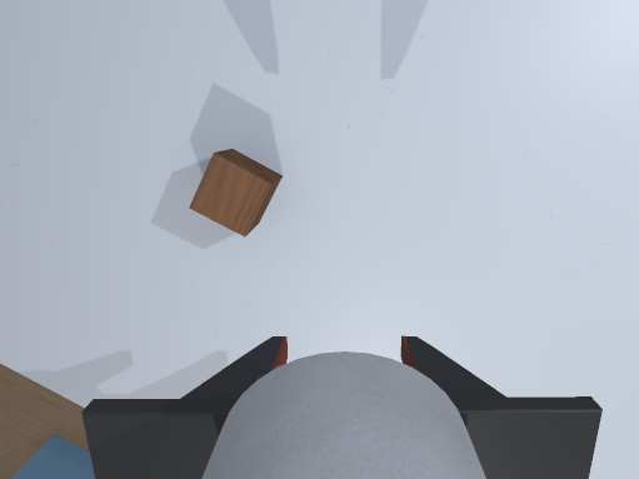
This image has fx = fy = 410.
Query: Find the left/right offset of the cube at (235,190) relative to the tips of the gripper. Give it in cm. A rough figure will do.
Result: It's 5 centimetres left.
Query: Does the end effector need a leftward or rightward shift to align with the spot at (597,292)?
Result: Right.
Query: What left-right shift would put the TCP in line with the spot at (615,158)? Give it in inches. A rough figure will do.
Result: 6 inches right, approximately.
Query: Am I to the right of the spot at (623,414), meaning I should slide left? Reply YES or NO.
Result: NO
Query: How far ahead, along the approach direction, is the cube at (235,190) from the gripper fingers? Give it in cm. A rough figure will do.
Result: Roughly 7 centimetres.
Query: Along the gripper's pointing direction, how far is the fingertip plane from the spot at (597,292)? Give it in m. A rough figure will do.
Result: About 0.09 metres, forward only.
